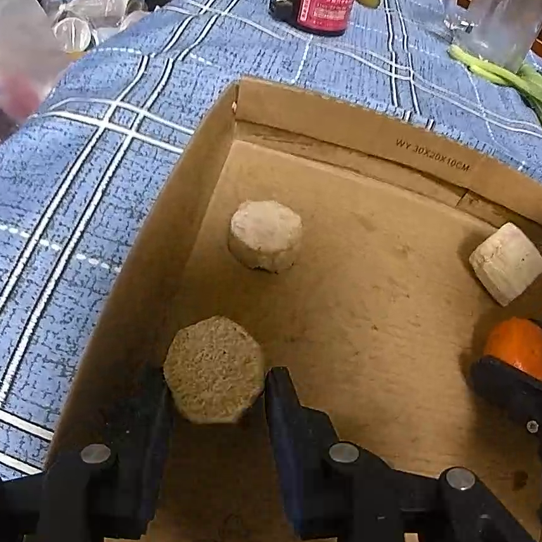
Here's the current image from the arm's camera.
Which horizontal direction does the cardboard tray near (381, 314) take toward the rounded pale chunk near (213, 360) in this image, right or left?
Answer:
left
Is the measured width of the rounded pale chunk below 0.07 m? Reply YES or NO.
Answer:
YES
